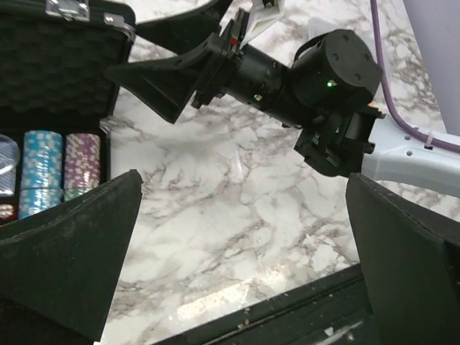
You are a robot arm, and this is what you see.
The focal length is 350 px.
The lid: nearer than 10 centimeters to the end effector's fingertips? Write 1 for yes and 0 for no.
0

